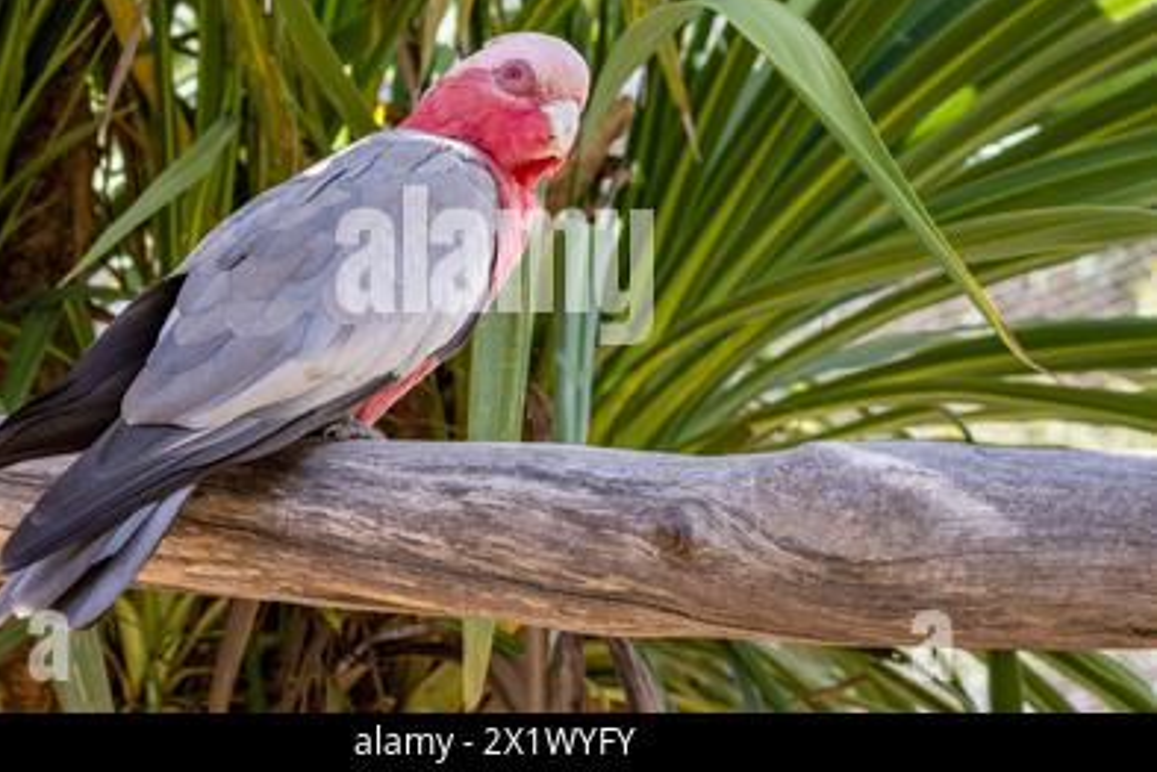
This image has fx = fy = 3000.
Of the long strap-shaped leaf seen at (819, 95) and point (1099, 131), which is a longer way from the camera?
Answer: point (1099, 131)
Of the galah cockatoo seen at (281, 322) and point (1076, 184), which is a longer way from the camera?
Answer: point (1076, 184)
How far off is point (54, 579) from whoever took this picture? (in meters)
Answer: 1.162 m
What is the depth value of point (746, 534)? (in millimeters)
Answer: 1123 mm
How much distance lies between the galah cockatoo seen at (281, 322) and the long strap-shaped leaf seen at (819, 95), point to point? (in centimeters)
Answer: 24.1 cm
